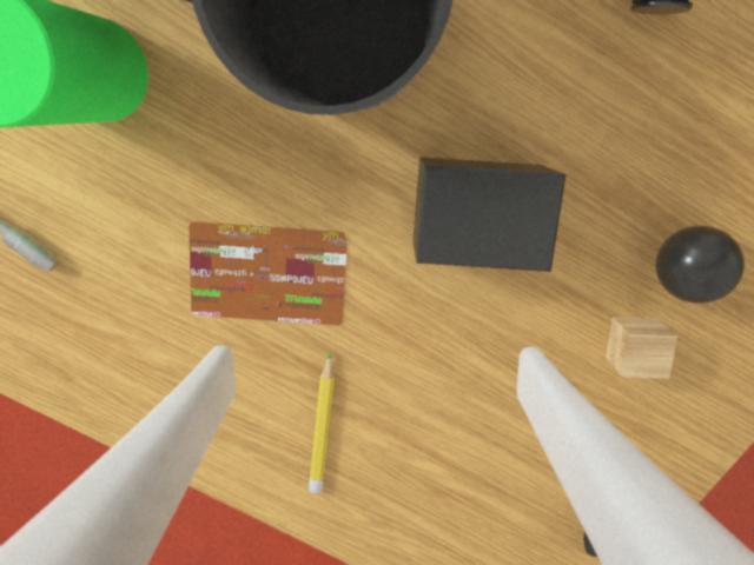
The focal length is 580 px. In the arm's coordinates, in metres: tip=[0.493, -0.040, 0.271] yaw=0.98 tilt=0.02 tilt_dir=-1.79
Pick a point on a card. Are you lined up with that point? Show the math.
Card: at (268, 273)
Where the gripper would land: (384, 224)
Offset right in the image ~ -0.064 m
Offset up in the image ~ -0.028 m
Image right, in the arm's axes = (cos(yaw), sin(yaw)) = (cos(0.98), sin(0.98)) = (0.557, 0.830)
Image up, in the arm's axes = (-sin(yaw), cos(yaw)) = (-0.830, 0.557)
Move = offset right * image right + offset up * image up = -0.064 * (0.557, 0.830) + (-0.028) * (-0.830, 0.557) = (-0.012, -0.069) m
Goal = tip + move = (0.493, -0.040) + (-0.012, -0.069) = (0.481, -0.109) m
Length of the move = sqrt((-0.012)**2 + (-0.069)**2) = 0.070 m
Lined up (within 0.02 m)? 0.070 >= 0.02, so no
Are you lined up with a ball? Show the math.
Ball: at (700, 264)
Where the gripper would land: (384, 224)
Offset right in the image ~ 0.151 m
Offset up in the image ~ -0.012 m
Image right, in the arm's axes = (cos(yaw), sin(yaw)) = (cos(0.98), sin(0.98)) = (0.557, 0.830)
Image up, in the arm's axes = (-sin(yaw), cos(yaw)) = (-0.830, 0.557)
Move = offset right * image right + offset up * image up = 0.151 * (0.557, 0.830) + (-0.012) * (-0.830, 0.557) = (0.094, 0.119) m
Goal = tip + move = (0.493, -0.040) + (0.094, 0.119) = (0.587, 0.079) m
Length of the move = sqrt(0.094**2 + 0.119**2) = 0.152 m
Lined up (within 0.02 m)? 0.152 >= 0.02, so no
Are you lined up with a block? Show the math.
Block: at (487, 214)
Where the gripper would land: (384, 224)
Offset right in the image ~ 0.047 m
Offset up in the image ~ 0.014 m
Image right, in the arm's axes = (cos(yaw), sin(yaw)) = (cos(0.98), sin(0.98)) = (0.557, 0.830)
Image up, in the arm's axes = (-sin(yaw), cos(yaw)) = (-0.830, 0.557)
Move = offset right * image right + offset up * image up = 0.047 * (0.557, 0.830) + 0.014 * (-0.830, 0.557) = (0.015, 0.047) m
Goal = tip + move = (0.493, -0.040) + (0.015, 0.047) = (0.508, 0.007) m
Length of the move = sqrt(0.015**2 + 0.047**2) = 0.049 m
Lined up (within 0.02 m)? 0.049 >= 0.02, so no
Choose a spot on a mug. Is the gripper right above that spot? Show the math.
Mug: at (323, 48)
Where the gripper would land: (384, 224)
Offset right in the image ~ -0.030 m
Offset up in the image ~ 0.087 m
Image right, in the arm's axes = (cos(yaw), sin(yaw)) = (cos(0.98), sin(0.98)) = (0.557, 0.830)
Image up, in the arm's axes = (-sin(yaw), cos(yaw)) = (-0.830, 0.557)
Move = offset right * image right + offset up * image up = -0.030 * (0.557, 0.830) + 0.087 * (-0.830, 0.557) = (-0.089, 0.024) m
Goal = tip + move = (0.493, -0.040) + (-0.089, 0.024) = (0.404, -0.016) m
Length of the move = sqrt((-0.089)**2 + 0.024**2) = 0.092 m
Lined up (within 0.02 m)? 0.092 >= 0.02, so no
